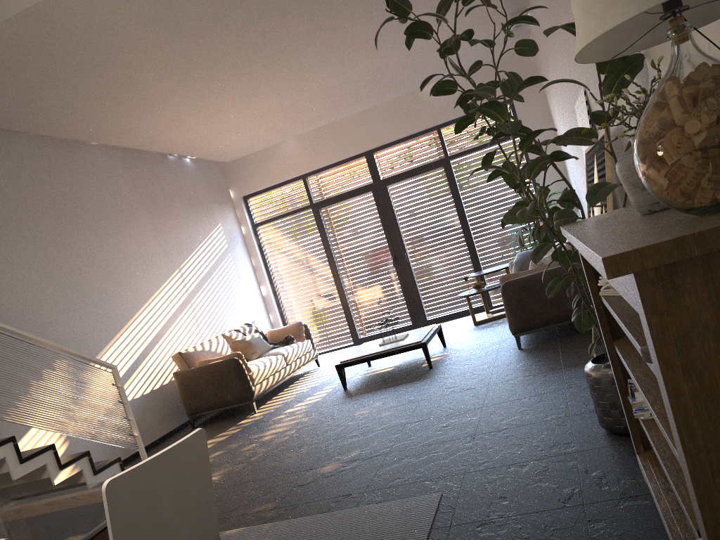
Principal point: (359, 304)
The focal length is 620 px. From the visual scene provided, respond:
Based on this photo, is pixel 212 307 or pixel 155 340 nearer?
pixel 155 340

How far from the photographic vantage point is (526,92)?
8.88m

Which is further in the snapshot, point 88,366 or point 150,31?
point 88,366

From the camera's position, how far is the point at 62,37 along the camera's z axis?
14.5ft

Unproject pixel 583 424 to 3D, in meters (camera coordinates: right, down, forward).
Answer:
(1.30, 0.70, 3.63)

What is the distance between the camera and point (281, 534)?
3368 millimetres

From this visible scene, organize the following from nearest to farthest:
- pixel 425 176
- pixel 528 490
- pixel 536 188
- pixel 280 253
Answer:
pixel 528 490
pixel 536 188
pixel 425 176
pixel 280 253

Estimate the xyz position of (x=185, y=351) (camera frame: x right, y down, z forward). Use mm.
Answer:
(-2073, 557, 7385)

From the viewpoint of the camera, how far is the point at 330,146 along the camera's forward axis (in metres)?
9.77

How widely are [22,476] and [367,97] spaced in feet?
20.9

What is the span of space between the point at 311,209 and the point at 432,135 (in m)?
2.26

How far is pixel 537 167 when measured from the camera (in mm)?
2960

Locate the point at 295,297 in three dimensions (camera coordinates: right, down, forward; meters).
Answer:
(-1.08, -0.11, 10.50)

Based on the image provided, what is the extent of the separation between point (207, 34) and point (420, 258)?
544 cm

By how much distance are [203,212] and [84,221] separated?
103 inches

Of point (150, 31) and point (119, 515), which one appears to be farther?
point (150, 31)

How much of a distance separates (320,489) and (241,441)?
2.18m

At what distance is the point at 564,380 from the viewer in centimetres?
463

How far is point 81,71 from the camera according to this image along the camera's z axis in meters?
5.04

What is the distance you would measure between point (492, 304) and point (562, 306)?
11.9ft

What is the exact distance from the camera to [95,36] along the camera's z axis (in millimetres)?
4542

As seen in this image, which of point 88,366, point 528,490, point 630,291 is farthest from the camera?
point 88,366

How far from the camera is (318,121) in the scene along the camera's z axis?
9.11m
